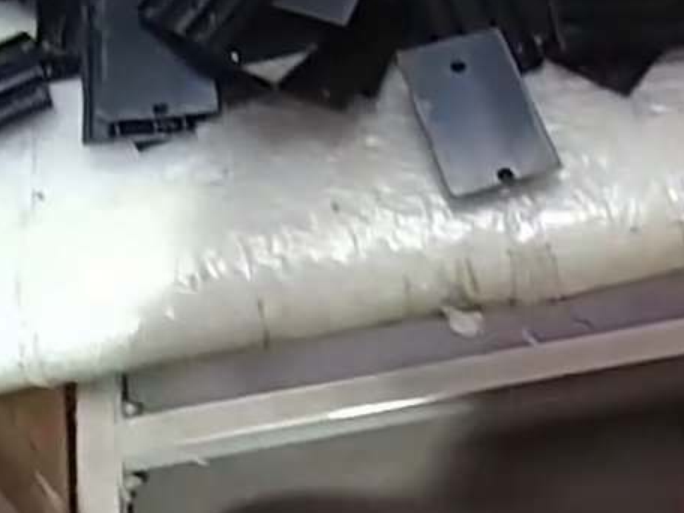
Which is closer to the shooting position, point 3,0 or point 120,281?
point 120,281

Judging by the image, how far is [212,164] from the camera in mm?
340

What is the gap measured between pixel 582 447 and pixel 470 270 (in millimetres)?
790

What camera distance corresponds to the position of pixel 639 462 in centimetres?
106.2

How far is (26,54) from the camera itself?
36.0 centimetres

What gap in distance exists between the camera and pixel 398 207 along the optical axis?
0.328m

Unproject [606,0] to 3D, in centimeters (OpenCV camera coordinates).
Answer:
(9.0, -8.6, 35.5)

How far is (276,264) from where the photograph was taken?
1.055 feet

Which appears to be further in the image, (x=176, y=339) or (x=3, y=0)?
(x=3, y=0)

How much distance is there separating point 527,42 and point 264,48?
3.56 inches

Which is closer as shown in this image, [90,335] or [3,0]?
[90,335]

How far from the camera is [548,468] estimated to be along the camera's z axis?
3.511 feet

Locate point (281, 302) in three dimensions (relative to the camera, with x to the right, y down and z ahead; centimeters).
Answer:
(-1.8, 1.3, 31.9)

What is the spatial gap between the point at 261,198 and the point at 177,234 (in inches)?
1.11

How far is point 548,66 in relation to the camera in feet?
1.160

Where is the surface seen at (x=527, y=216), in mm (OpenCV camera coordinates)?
(56, -12, 324)

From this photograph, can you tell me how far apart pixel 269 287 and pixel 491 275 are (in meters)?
0.067

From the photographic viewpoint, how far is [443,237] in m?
0.324

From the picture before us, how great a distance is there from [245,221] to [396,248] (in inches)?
1.85

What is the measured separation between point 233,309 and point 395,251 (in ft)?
0.169

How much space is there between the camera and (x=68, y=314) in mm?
320
